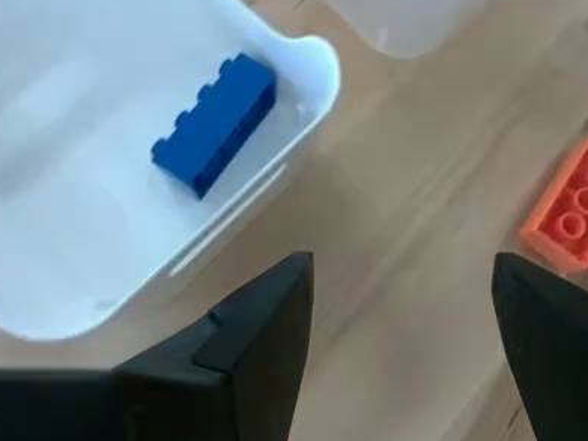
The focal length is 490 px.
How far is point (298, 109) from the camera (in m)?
0.240
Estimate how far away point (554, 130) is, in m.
0.272
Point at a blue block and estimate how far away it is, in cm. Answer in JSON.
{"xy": [214, 124], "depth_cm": 21.3}
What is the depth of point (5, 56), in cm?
23.9
